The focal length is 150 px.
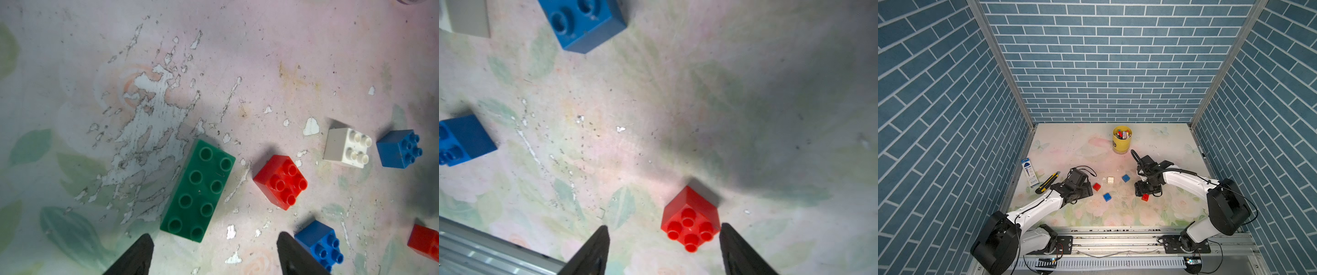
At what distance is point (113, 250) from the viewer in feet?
0.37

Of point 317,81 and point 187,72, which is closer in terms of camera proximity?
point 187,72

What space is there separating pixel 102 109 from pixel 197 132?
67 mm

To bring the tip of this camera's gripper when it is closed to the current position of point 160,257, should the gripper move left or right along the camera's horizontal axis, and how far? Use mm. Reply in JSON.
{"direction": "left", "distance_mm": 43}

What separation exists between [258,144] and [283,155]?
28mm

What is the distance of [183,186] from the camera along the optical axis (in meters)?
0.10

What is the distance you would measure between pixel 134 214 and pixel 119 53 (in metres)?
0.11

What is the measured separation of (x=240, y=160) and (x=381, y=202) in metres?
0.20

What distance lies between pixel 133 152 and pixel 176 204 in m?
0.05

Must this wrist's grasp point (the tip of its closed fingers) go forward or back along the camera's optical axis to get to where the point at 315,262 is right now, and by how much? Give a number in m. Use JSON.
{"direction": "back", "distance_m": 0.027}

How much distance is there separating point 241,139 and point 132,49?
0.345 ft

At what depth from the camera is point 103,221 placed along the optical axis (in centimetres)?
10.9

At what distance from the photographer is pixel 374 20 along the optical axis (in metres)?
0.18

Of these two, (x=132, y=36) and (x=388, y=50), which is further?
(x=388, y=50)

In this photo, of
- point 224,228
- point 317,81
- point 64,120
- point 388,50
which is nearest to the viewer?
point 64,120

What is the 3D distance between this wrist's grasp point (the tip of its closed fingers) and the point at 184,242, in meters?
0.04

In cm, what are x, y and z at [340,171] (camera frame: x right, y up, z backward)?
(14.0, -2.5, -17.1)

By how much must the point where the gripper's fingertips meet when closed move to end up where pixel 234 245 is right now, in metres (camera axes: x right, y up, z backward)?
(0.018, -0.032, -0.043)

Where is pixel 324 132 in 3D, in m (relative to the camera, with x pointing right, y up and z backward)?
(0.116, 0.015, -0.162)

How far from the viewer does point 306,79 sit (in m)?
0.15

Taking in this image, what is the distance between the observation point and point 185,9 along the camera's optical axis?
11.9cm

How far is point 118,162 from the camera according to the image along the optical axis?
0.362ft

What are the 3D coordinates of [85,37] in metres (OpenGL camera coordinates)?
(-0.086, 0.068, -0.102)

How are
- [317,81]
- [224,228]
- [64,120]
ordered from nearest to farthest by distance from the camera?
[64,120] < [224,228] < [317,81]

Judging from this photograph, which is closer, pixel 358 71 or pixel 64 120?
pixel 64 120

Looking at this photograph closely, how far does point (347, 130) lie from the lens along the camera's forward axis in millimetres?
146

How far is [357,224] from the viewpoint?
0.18m
